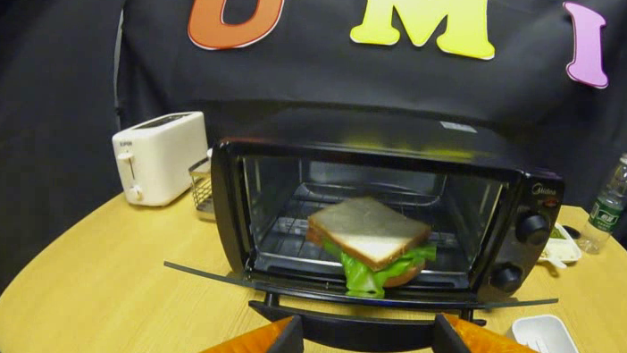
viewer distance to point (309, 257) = 30.2 cm
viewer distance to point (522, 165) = 19.4 cm
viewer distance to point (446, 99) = 53.5 cm
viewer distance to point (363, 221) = 29.3 cm
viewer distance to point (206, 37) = 59.3 cm
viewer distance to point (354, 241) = 26.3 cm
